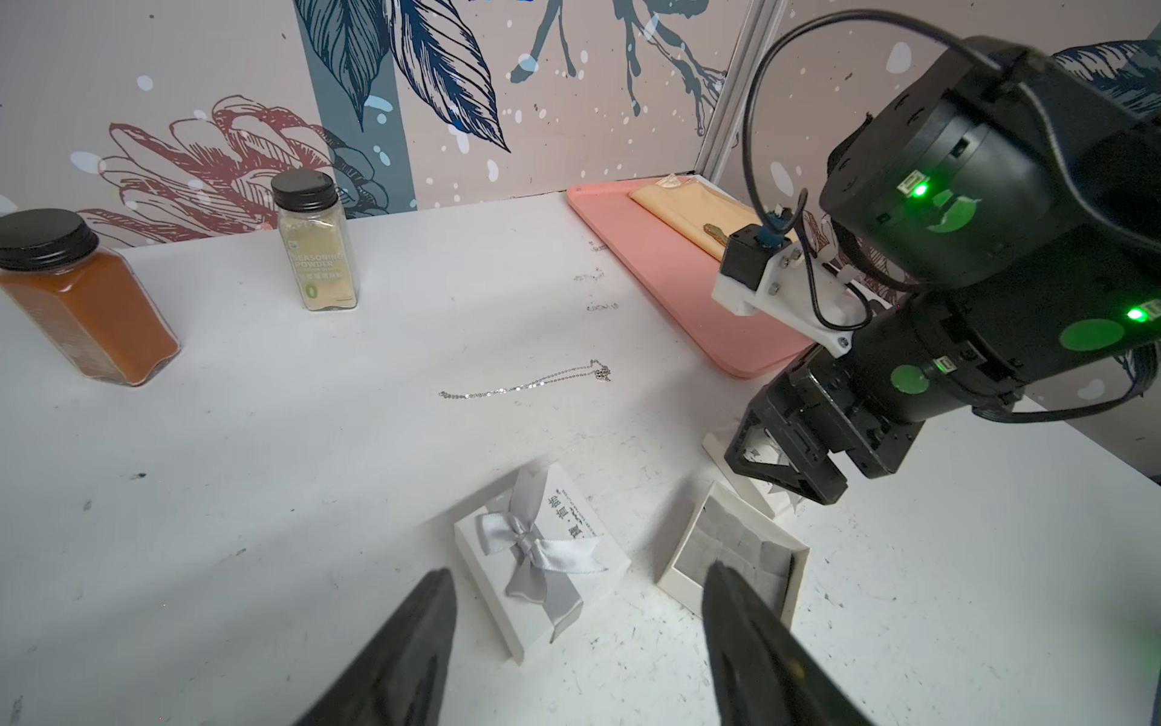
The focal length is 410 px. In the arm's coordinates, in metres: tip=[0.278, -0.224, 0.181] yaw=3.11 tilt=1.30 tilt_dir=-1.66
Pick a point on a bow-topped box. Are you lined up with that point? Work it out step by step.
Bow-topped box: pixel (542, 553)
Going straight down, the gripper lands at: (518, 718)
Offset right in the image: about 0.003 m
Offset up in the image: about 0.060 m
Image right, in the arm's axes = (cos(yaw), sin(yaw)) = (cos(3.11), sin(3.11)) = (-1.000, 0.032)
Image up, in the arm's axes = (-sin(yaw), cos(yaw)) = (-0.032, -1.000)
Move = offset right * image right + offset up * image up = 0.003 * (-1.000, 0.032) + 0.060 * (-0.032, -1.000) = (-0.005, -0.060) m
Goal = tip + move = (0.278, -0.224) + (-0.005, -0.060) = (0.273, -0.284) m
Length of the move = sqrt((-0.005)^2 + (-0.060)^2) = 0.060 m
Lined up (within 0.02 m)? 0.060 >= 0.02, so no
